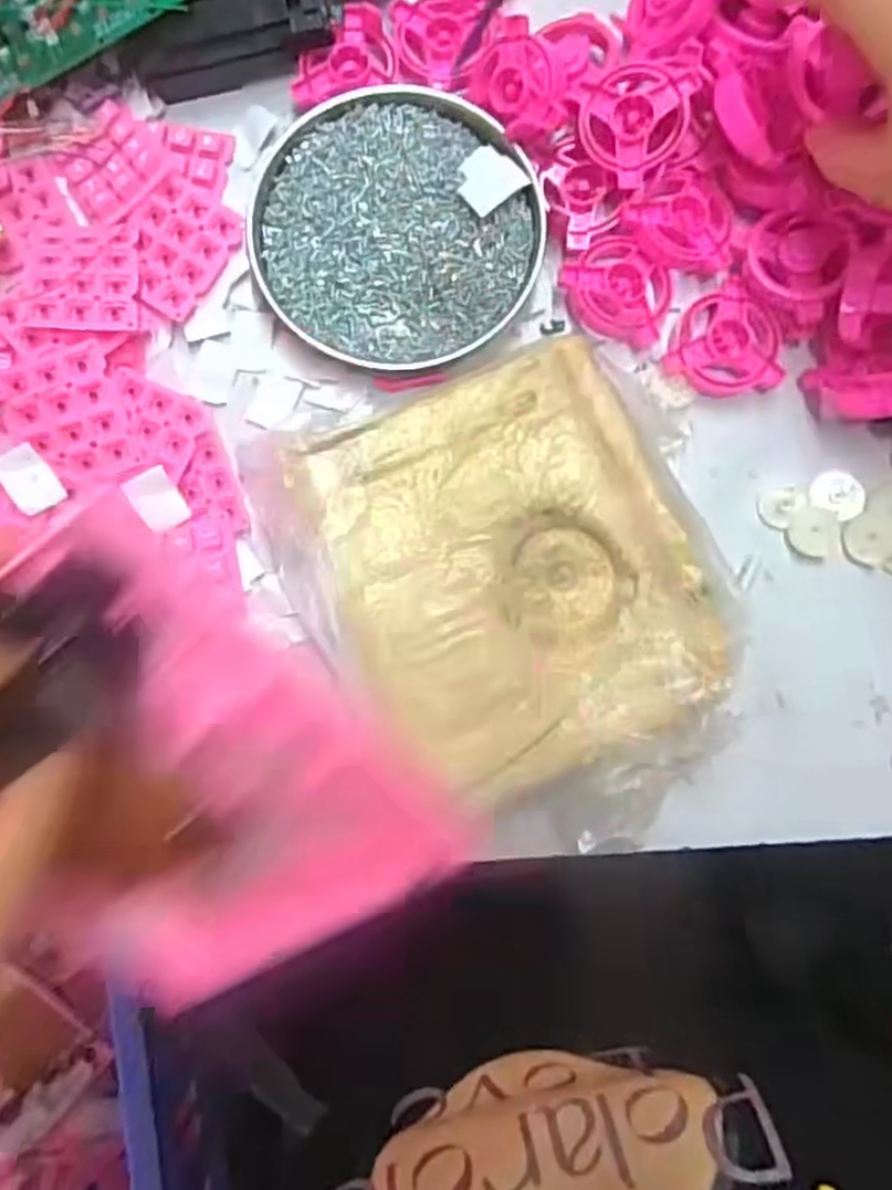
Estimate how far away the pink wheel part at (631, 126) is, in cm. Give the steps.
Opposite edges: (634, 60), (634, 192)
Real size ≈ 6.1 cm
Size in the image = 192 − 60 = 132 px
Focal length ≈ 810 px
Distance = focal length × real size ÷ size in the image = 810 × 6.1 ÷ 132 = 37.4 cm
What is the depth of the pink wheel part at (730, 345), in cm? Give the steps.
Opposite edges: (661, 363), (781, 364)
Real size ≈ 5.7 cm
Size in the image = √((781 − 661)² + (364 − 363)²) = 120 px
Distance = focal length × real size ÷ size in the image = 810 × 5.7 ÷ 120 = 38.5 cm
